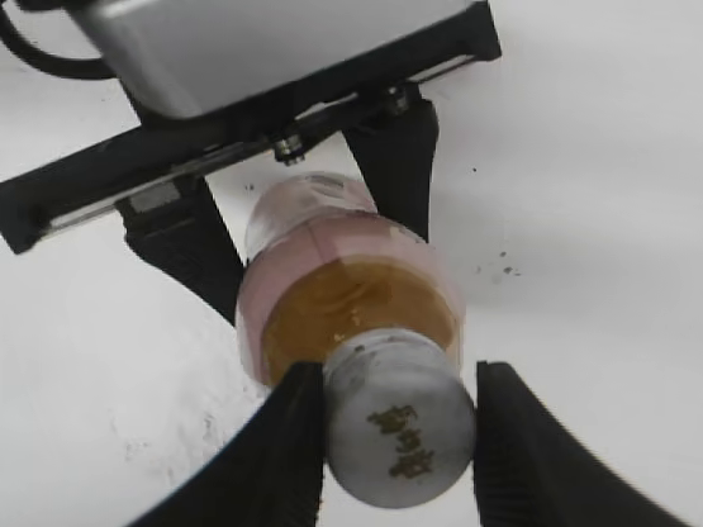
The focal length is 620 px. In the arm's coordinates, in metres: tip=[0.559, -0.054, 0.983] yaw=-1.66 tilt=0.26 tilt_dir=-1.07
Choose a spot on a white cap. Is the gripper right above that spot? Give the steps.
White cap: at (402, 419)
Spot straight below the gripper: (402, 410)
Offset right in the image ≈ -0.002 m
Offset up in the image ≈ 0.003 m
Image right, in the arm's axes = (cos(yaw), sin(yaw)) = (cos(-1.66), sin(-1.66)) = (-0.089, -0.996)
Image up, in the arm's axes = (-sin(yaw), cos(yaw)) = (0.996, -0.089)
Move = offset right · image right + offset up · image up = -0.002 · (-0.089, -0.996) + 0.003 · (0.996, -0.089) = (0.003, 0.002) m
Goal = tip + move = (0.559, -0.054) + (0.003, 0.002) = (0.562, -0.052) m
Distance to move = √(0.003² + 0.002²) = 0.004 m
Lined up (within 0.02 m)? 0.004 < 0.02, so yes
